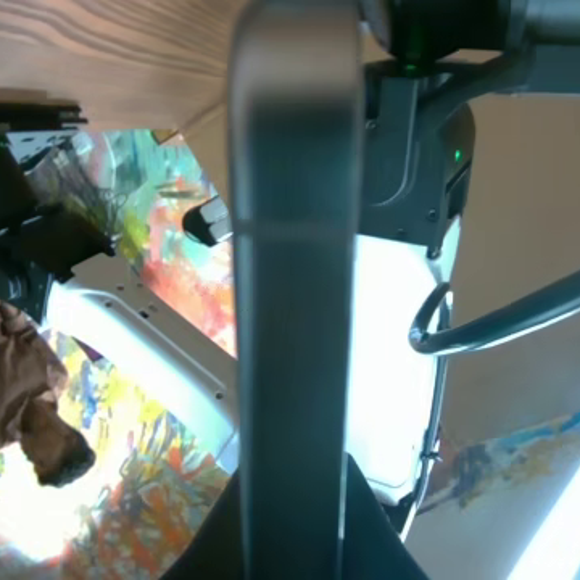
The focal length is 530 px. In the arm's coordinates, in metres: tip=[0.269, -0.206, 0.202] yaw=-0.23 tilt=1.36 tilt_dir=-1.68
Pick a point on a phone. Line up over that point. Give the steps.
Phone: pixel (297, 276)
Spot straight below the gripper: above the image
Offset right in the image: about 0.022 m
Offset up in the image: about 0.036 m, ignoring height (the point only appears below the landing spot because of the viewpoint)
Image right, in the arm's axes = (cos(yaw), sin(yaw)) = (cos(-0.23), sin(-0.23)) = (0.974, -0.228)
Image up, in the arm's axes = (-sin(yaw), cos(yaw)) = (0.228, 0.974)
Move = offset right * image right + offset up * image up = 0.022 * (0.974, -0.228) + 0.036 * (0.228, 0.974) = (0.030, 0.030) m
New position = tip + move = (0.269, -0.206) + (0.030, 0.030) = (0.299, -0.176) m
Length of the move = sqrt(0.030^2 + 0.030^2) = 0.042 m
Lined up before moving (within 0.02 m)? 0.042 >= 0.02, so no
